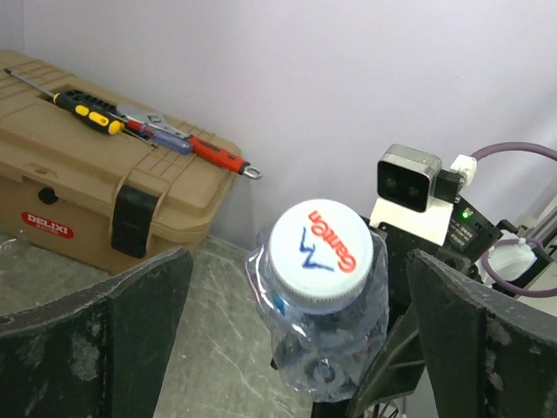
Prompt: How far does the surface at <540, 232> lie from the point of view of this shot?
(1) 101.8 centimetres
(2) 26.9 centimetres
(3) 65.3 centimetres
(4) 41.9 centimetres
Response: (3) 65.3 centimetres

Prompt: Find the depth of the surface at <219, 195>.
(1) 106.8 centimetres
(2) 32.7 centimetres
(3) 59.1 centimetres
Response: (3) 59.1 centimetres

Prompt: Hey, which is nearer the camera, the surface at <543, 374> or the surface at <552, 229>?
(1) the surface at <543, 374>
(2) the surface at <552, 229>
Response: (1) the surface at <543, 374>

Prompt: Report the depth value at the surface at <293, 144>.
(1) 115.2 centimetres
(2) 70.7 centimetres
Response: (2) 70.7 centimetres

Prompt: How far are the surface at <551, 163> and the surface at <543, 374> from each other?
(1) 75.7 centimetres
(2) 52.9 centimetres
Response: (1) 75.7 centimetres

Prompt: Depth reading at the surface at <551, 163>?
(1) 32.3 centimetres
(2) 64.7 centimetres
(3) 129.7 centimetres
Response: (2) 64.7 centimetres

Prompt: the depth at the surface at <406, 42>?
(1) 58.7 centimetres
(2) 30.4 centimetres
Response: (1) 58.7 centimetres

